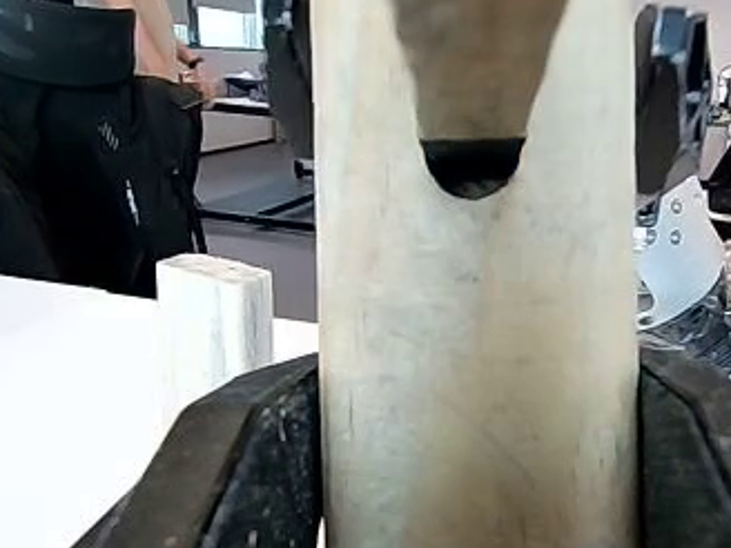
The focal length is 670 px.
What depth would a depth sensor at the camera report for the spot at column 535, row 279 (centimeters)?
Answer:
7.5 centimetres
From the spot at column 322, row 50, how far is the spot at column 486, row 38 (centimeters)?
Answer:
2.5 centimetres
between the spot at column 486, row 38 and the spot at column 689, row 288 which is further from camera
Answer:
the spot at column 689, row 288
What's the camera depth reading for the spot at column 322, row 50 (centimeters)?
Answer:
8.3 centimetres
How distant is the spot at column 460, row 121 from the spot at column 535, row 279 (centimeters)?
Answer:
2.0 centimetres
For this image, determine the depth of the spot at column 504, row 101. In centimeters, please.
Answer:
6.6 centimetres
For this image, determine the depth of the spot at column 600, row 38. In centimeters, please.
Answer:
7.5 centimetres
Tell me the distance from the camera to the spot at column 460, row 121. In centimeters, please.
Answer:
6.8 centimetres
